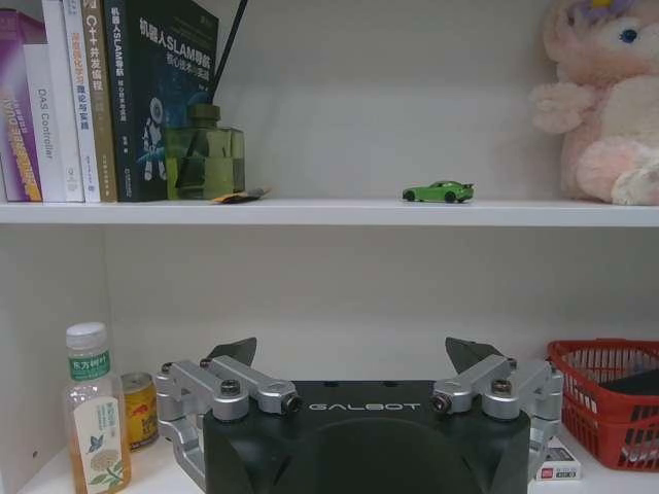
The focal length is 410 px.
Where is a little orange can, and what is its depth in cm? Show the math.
Position in the image: (138, 408)
Endpoints: (137, 373), (144, 446)
Apparent size = sqrt((144 - 137)**2 + (446 - 373)**2) = 73 px
True size ~ 10.1 cm
Distance from the camera = focal length * true size / apparent size = 410 * 10.1 / 73 = 56.7 cm
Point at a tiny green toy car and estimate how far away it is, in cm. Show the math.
Position in the image: (439, 191)
Endpoints: (402, 191), (474, 191)
Apparent size = 474 - 402 = 72 px
True size ~ 8.2 cm
Distance from the camera = focal length * true size / apparent size = 410 * 8.2 / 72 = 46.7 cm
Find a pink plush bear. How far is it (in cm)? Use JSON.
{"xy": [602, 103], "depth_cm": 50.4}
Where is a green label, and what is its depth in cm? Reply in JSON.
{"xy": [90, 365], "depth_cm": 45.4}
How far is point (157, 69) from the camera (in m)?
0.475
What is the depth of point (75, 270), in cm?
58.5
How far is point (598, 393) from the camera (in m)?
0.510
